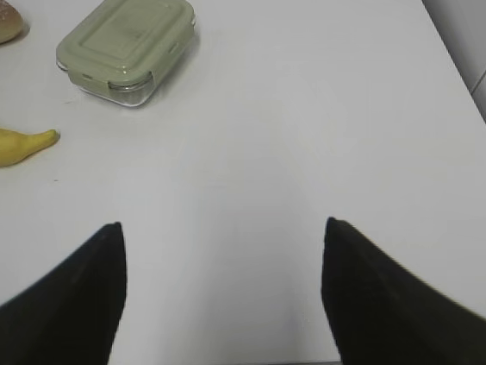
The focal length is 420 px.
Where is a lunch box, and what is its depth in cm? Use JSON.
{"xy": [127, 46], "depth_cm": 42.0}
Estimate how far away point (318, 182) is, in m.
0.400
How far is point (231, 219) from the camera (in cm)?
37.8
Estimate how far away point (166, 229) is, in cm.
37.2
